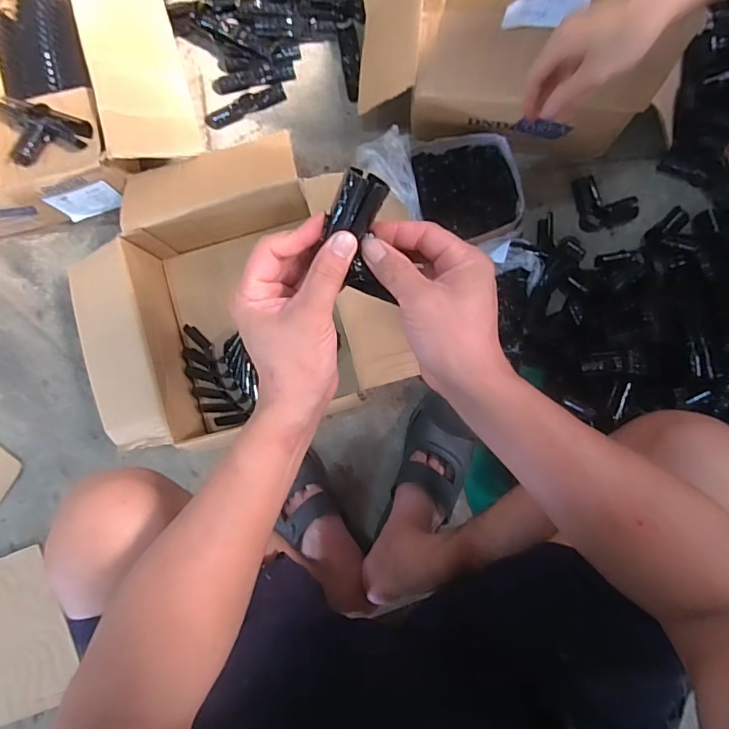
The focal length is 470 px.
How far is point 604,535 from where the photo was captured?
34.0 centimetres

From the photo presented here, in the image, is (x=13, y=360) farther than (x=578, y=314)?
Yes

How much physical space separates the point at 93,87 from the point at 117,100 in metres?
0.033

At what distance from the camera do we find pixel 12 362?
810mm

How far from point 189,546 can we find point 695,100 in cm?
90.4

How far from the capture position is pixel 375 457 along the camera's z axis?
77.6 cm

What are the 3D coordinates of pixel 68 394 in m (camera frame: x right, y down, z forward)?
(-0.506, 0.052, 0.807)

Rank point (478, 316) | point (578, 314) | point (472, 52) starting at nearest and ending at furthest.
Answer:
point (478, 316) < point (472, 52) < point (578, 314)

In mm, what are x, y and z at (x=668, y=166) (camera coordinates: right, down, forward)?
(482, -313, 762)

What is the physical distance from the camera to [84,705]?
0.295 metres

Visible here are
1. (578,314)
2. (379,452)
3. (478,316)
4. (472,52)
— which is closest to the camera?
(478,316)

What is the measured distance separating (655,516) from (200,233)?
0.696 m

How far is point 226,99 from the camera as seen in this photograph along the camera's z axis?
81.2 cm

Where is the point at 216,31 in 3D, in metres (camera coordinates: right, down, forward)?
(-0.251, -0.566, 0.819)

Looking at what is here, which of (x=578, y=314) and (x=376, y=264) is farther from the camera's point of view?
(x=578, y=314)

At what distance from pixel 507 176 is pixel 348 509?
1.873 ft

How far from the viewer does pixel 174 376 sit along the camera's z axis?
0.723 meters

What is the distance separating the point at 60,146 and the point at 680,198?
0.954m

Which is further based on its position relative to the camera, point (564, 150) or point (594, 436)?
point (564, 150)

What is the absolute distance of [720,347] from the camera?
683 mm

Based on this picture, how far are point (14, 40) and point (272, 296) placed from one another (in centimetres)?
75.7

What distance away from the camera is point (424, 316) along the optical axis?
1.046ft

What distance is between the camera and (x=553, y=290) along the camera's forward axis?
769mm
